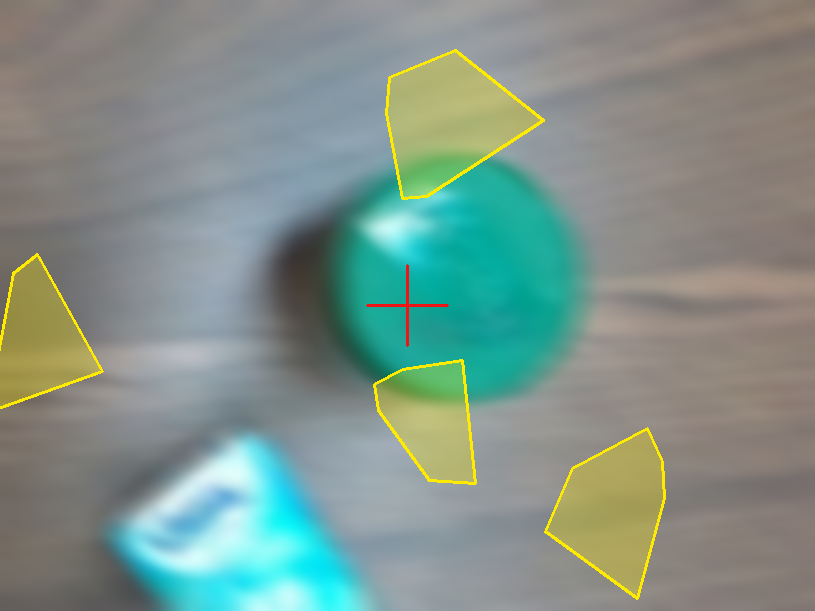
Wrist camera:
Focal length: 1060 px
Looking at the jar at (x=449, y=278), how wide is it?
6.8 cm
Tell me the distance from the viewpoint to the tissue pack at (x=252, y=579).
29.9 cm
